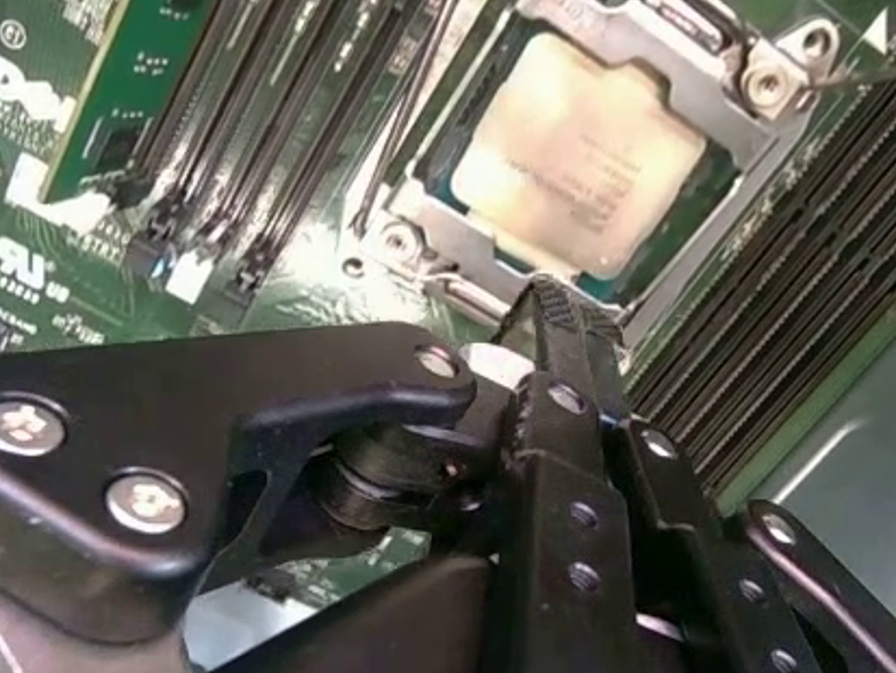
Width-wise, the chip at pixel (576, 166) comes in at 4.4cm.
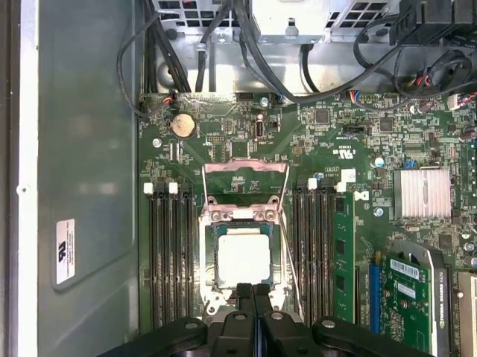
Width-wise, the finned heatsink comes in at 4.9cm.
